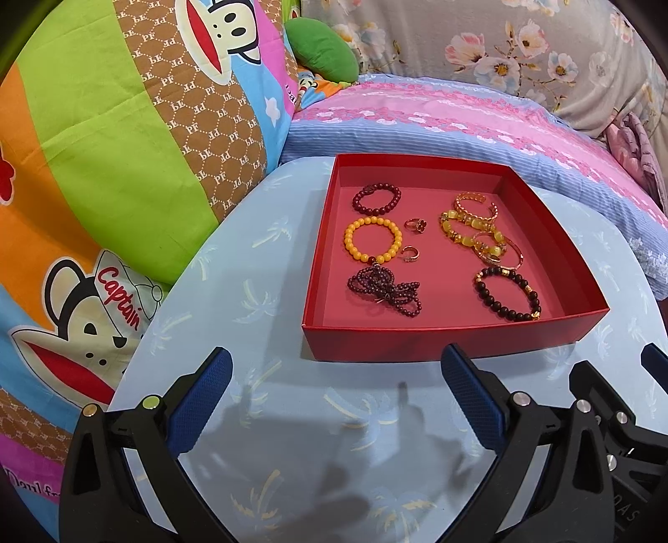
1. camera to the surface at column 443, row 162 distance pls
Close to 0.284 m.
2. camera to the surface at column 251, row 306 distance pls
Close to 0.210 m.
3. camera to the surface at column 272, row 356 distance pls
Close to 0.179 m.
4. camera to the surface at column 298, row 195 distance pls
Close to 0.324 m.
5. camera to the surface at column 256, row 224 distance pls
Close to 0.288 m.
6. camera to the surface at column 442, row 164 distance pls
Close to 0.286 m.
